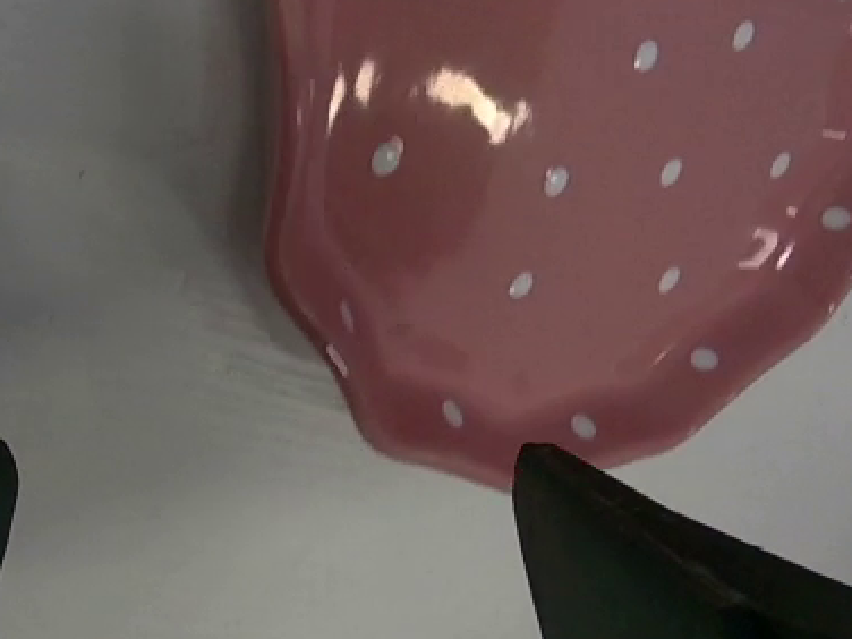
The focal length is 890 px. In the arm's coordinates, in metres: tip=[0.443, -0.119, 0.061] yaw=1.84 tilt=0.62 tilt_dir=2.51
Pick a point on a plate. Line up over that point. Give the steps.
Plate: pixel (624, 139)
Going straight down, the gripper lands at: (177, 358)
Offset right in the picture ~ 0.098 m
Offset up in the picture ~ 0.036 m
Picture right, in the arm's axes = (cos(yaw), sin(yaw)) = (cos(1.84), sin(1.84)) = (-0.266, 0.964)
Picture up, in the arm's axes = (-sin(yaw), cos(yaw)) = (-0.964, -0.266)
Move = offset right * picture right + offset up * picture up = 0.098 * (-0.266, 0.964) + 0.036 * (-0.964, -0.266) = (-0.061, 0.085) m
Target = tip + move = (0.443, -0.119) + (-0.061, 0.085) = (0.382, -0.034) m
Length of the move = sqrt((-0.061)**2 + 0.085**2) = 0.105 m
Lined up already (within 0.02 m)? 0.105 >= 0.02, so no
